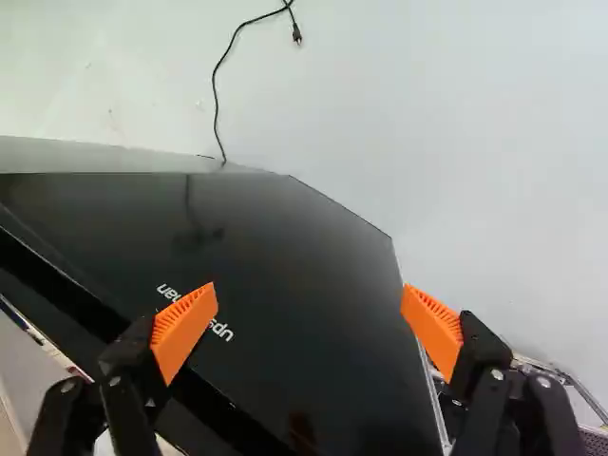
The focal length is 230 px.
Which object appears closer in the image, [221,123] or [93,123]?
[221,123]

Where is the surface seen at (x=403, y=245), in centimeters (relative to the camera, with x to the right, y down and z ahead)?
(33.4, 2.7, 85.5)

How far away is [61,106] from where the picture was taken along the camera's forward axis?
1132 millimetres

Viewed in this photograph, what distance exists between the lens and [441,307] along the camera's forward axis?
0.148 metres

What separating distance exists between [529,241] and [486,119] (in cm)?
42.5

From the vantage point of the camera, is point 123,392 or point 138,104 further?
point 138,104

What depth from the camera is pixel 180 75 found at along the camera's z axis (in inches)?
36.69

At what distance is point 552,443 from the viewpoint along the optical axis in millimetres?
75

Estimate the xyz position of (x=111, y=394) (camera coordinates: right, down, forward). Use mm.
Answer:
(-83, 64, 90)

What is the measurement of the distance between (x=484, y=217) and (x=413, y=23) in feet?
2.176

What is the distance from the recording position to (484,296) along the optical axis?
82.1 cm

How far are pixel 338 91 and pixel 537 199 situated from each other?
74.6cm

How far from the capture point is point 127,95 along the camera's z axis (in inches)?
40.01

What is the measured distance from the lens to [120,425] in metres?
0.081

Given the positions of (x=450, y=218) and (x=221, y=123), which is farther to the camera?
(x=221, y=123)

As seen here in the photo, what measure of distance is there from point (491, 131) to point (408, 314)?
829mm

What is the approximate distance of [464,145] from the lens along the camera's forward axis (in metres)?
0.738

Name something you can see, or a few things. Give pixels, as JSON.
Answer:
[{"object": "thin black cord", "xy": [217, 104]}]
